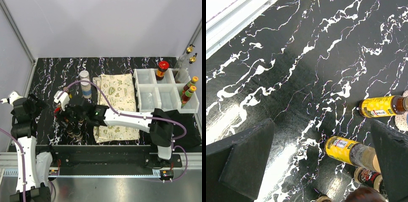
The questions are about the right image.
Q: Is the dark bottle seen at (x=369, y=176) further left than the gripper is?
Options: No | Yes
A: No
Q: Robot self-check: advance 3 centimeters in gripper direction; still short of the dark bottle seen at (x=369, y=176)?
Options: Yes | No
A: No
